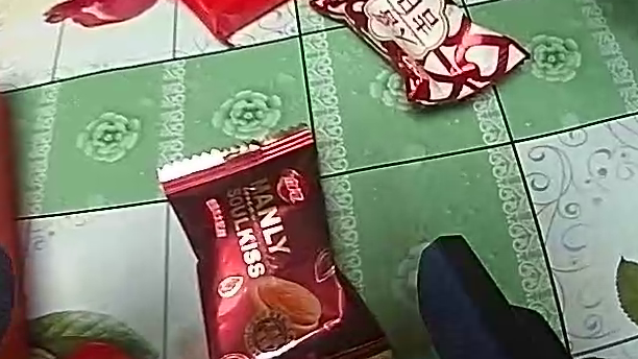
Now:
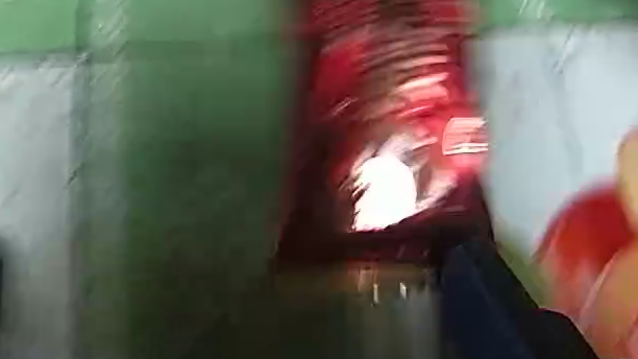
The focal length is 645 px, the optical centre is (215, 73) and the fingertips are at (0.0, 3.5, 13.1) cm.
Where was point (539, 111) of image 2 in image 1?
out of view
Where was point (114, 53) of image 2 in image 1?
[340, 173]
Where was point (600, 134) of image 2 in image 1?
out of view
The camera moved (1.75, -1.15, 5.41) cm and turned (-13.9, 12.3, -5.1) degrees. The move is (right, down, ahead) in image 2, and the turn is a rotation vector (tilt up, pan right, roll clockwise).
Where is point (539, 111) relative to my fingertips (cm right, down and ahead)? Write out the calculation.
Same point in image 1: out of view, so can't triangulate
Depth by eye ≈ 12.9 cm
Right of the camera ≈ 7.2 cm
Down from the camera ≈ 0.8 cm
Offset = (right, down, depth) − fingertips = (7.2, 0.8, 12.9) − (0.0, 3.5, 13.1) = (7.2, -2.7, -0.2) cm
Between the fingers? no
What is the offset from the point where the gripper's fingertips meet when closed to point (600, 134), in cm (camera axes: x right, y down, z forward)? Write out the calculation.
Same point in image 1: out of view, so can't triangulate
Depth by eye ≈ 12.7 cm
Right of the camera ≈ 8.8 cm
Down from the camera ≈ 1.4 cm
Offset = (right, down, depth) − fingertips = (8.8, 1.4, 12.7) − (0.0, 3.5, 13.1) = (8.8, -2.1, -0.4) cm
Between the fingers? no
